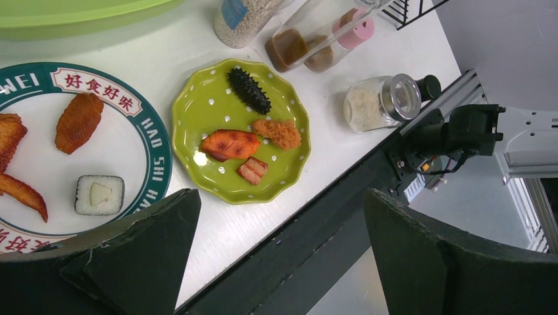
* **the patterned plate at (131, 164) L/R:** left
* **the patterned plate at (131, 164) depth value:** 324 millimetres
